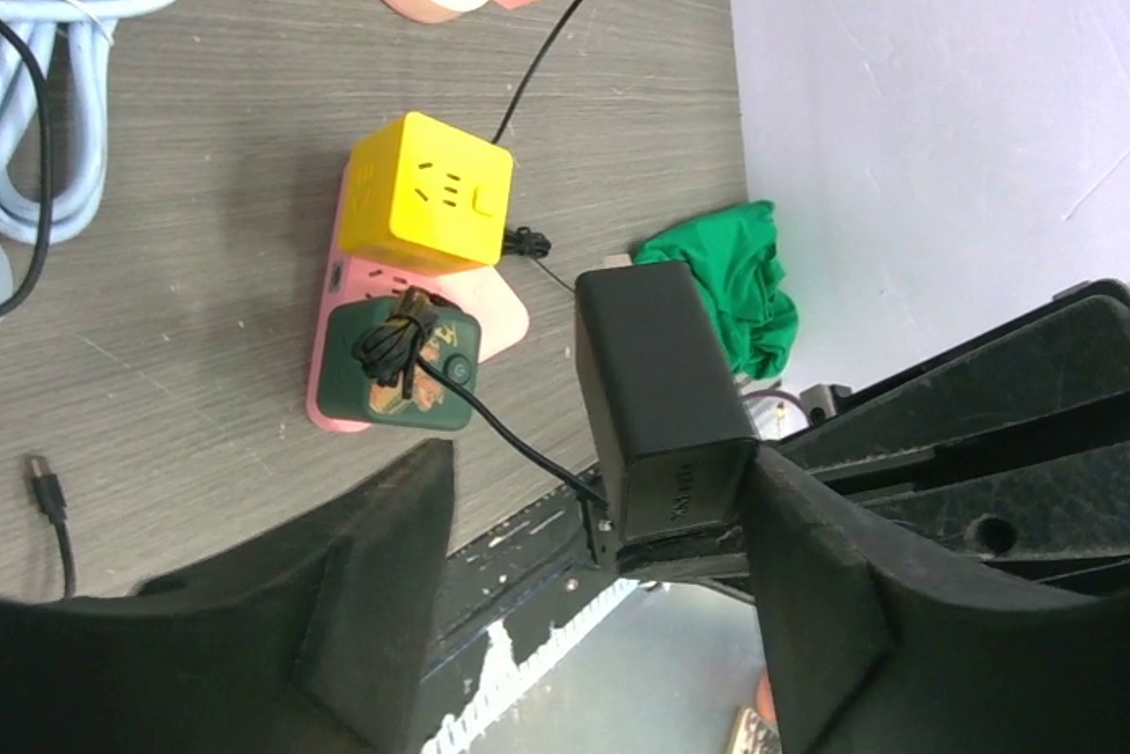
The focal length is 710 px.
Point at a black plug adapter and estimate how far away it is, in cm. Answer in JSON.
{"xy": [665, 411], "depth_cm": 13.0}
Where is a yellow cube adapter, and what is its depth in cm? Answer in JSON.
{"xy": [420, 217], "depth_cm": 31.6}
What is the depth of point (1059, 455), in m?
0.15
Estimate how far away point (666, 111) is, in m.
0.65
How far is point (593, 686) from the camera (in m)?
0.58
